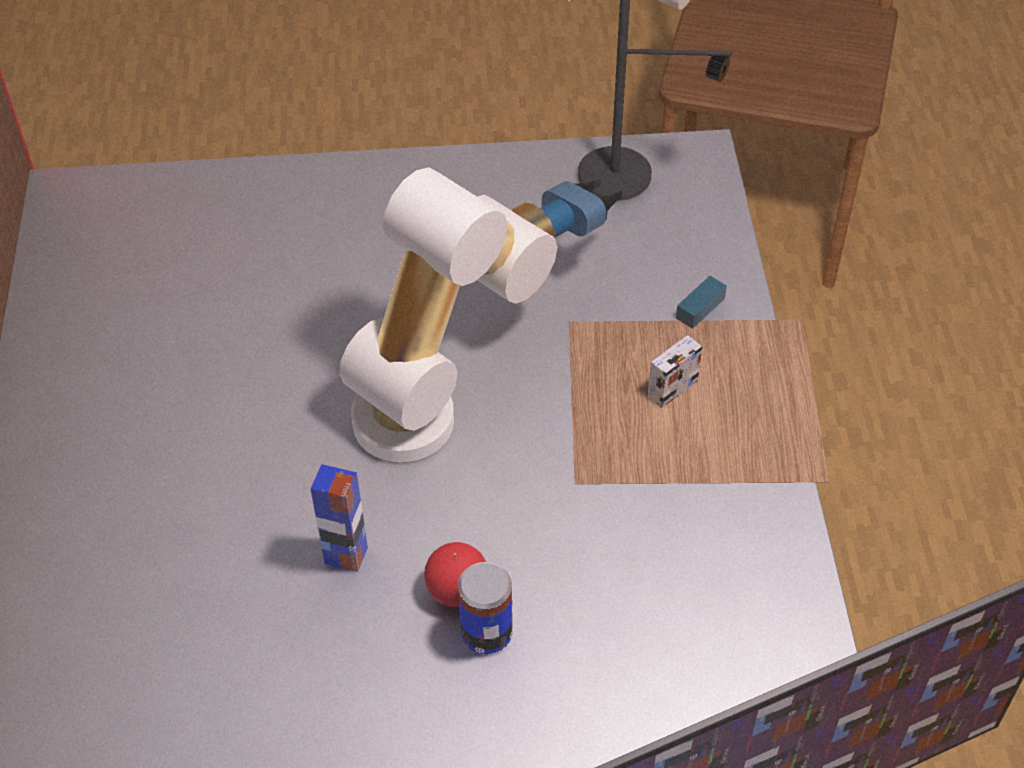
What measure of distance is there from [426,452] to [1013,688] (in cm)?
84.1

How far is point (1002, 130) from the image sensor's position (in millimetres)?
3668

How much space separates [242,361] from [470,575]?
577mm

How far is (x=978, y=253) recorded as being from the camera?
3.416 meters

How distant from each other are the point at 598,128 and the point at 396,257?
4.605 feet

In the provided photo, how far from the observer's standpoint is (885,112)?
3711 mm

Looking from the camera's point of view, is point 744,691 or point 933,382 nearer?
point 744,691

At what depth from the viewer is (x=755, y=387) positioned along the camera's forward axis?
2.229 metres

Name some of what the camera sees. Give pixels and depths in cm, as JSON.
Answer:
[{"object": "box", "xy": [339, 517], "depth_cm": 194.5}, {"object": "gear", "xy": [717, 68], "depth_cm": 221.7}]

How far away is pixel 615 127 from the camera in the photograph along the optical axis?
2419 millimetres

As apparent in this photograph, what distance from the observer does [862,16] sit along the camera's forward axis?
10.538 ft

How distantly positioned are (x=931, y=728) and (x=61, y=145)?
267.4 centimetres

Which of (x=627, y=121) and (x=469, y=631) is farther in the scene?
(x=627, y=121)

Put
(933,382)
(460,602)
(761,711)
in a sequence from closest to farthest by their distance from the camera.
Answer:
(761,711) → (460,602) → (933,382)

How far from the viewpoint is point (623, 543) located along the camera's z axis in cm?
206.4

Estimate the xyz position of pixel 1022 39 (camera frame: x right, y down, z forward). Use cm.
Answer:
(128.4, -86.6, 387.9)

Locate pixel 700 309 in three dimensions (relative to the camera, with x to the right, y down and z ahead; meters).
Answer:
(0.279, -0.110, 2.285)

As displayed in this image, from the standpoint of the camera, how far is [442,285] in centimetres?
199.7
